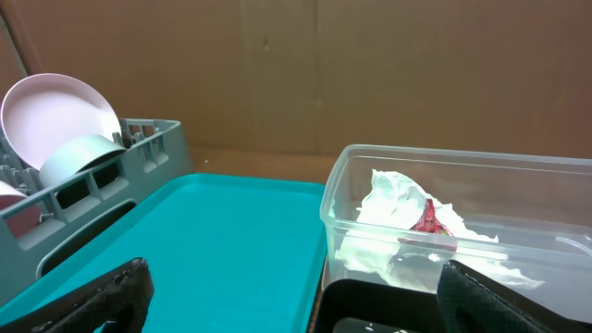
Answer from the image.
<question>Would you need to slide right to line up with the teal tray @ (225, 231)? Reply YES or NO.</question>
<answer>NO.</answer>
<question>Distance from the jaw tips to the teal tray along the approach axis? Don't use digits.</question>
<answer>Twenty-seven centimetres.</answer>
